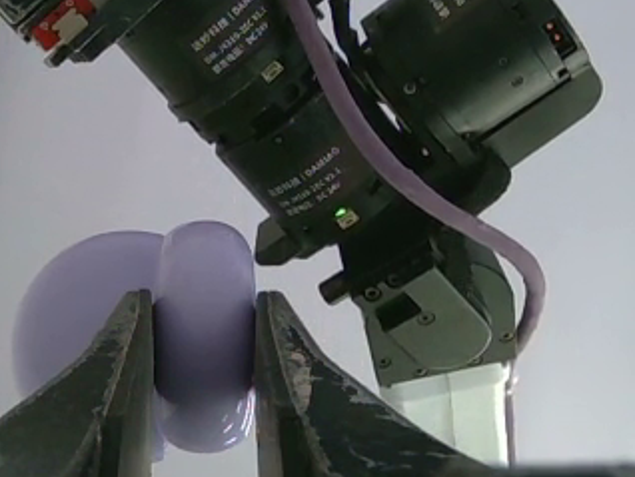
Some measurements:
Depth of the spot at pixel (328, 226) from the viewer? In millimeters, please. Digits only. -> 282
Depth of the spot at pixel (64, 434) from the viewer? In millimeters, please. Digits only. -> 79
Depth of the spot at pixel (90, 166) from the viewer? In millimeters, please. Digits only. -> 801
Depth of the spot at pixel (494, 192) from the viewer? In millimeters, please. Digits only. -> 281
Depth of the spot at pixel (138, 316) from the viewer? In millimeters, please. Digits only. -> 121
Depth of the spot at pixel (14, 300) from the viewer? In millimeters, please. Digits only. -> 795
